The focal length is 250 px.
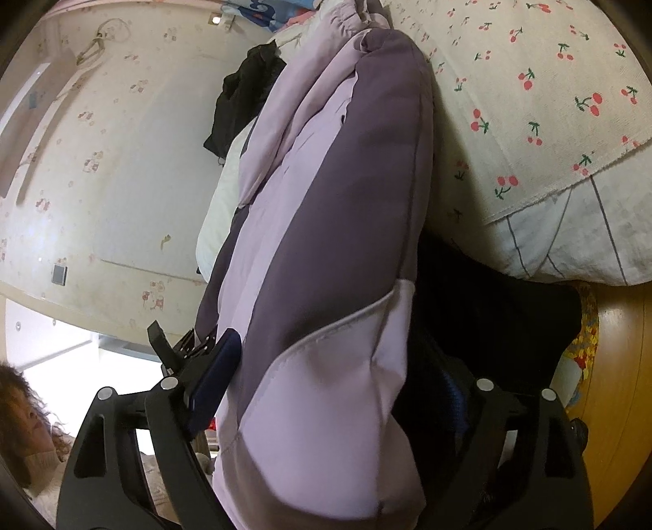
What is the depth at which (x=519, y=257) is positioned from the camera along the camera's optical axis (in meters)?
0.12

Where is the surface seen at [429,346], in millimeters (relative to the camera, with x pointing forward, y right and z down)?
(90, 41, 31)

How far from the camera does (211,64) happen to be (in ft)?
3.51

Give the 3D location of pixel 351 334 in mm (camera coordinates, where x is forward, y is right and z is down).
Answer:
(75, 8, 20)

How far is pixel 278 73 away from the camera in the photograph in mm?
783

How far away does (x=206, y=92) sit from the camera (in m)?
1.07

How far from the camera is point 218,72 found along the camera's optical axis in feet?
3.62

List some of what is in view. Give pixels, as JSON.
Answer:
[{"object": "bed", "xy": [529, 102]}]

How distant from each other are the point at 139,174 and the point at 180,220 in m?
0.33

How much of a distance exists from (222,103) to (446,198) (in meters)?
1.12

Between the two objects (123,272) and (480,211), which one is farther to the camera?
(123,272)

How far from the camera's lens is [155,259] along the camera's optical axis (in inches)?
34.53

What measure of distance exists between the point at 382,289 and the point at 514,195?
9.8 centimetres

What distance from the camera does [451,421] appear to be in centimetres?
6.9

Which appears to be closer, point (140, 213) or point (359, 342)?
point (359, 342)

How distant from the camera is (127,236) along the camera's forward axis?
0.83 m

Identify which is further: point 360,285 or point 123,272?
point 123,272

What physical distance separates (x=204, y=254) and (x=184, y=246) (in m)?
0.36
